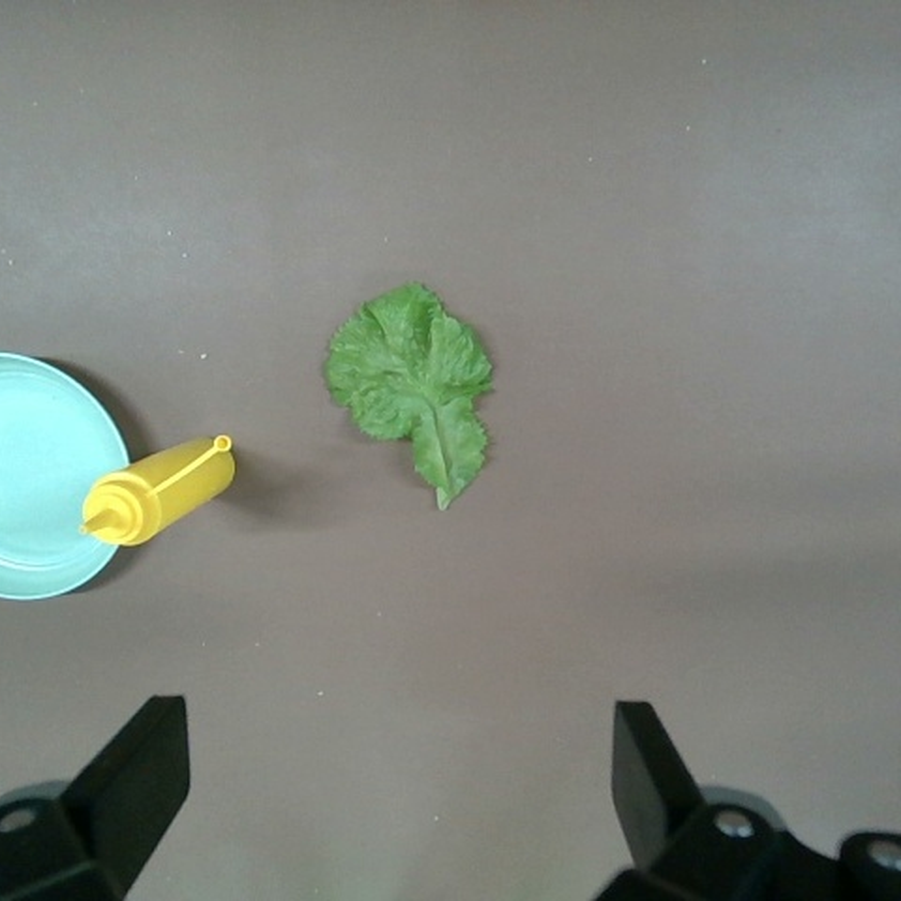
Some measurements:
### how far to strafe and how far to raise or lower to aim at the leaf at pixel (x=406, y=366)
0.022m to the left, 0.080m up.

### Tell me how much farther the gripper must advance to line up with the leaf at pixel (x=406, y=366).
Around 0.395m.

